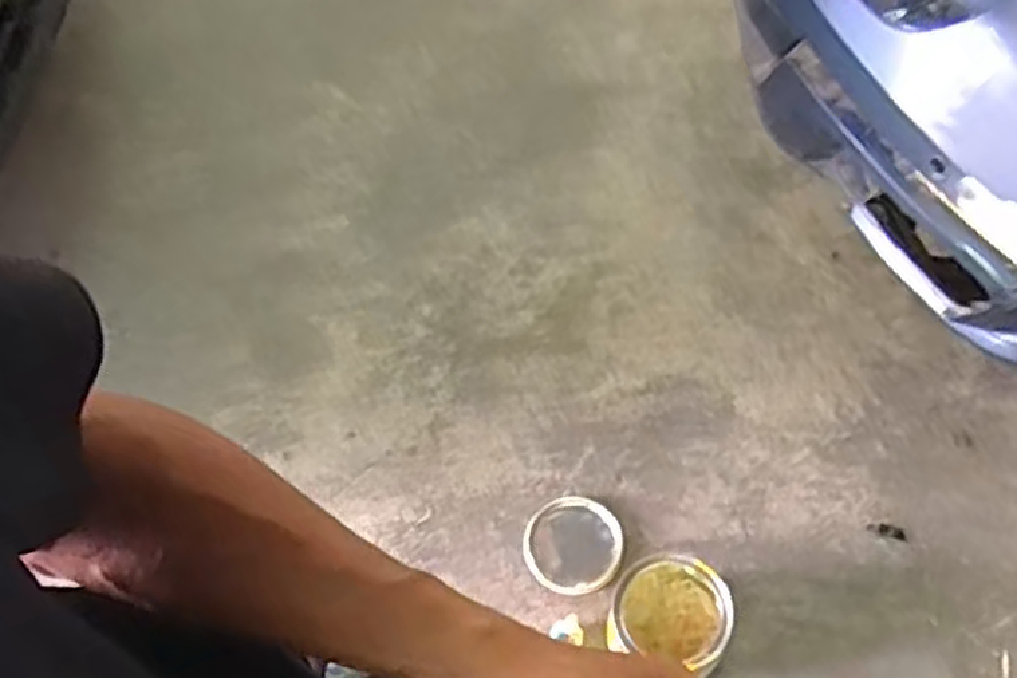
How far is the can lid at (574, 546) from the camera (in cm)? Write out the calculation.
Edges: (521, 546), (625, 546)
Physical span ≈ 16.0 cm
Span in pixels = 625 - 521 = 104 px
Focal length ≈ 930 px
Distance = focal length × physical span / span in pixels = 930 × 16.0 / 104 = 143.1 cm
